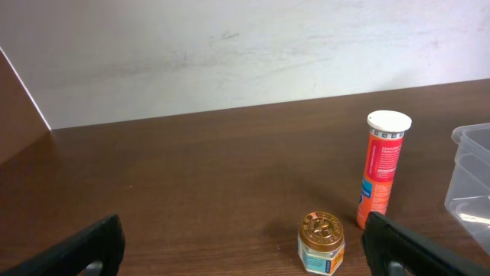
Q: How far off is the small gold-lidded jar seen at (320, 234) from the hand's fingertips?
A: Approximately 15.3 centimetres.
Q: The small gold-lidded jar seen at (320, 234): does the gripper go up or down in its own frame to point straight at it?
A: Down.
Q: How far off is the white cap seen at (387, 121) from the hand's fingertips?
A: Approximately 18.3 centimetres.
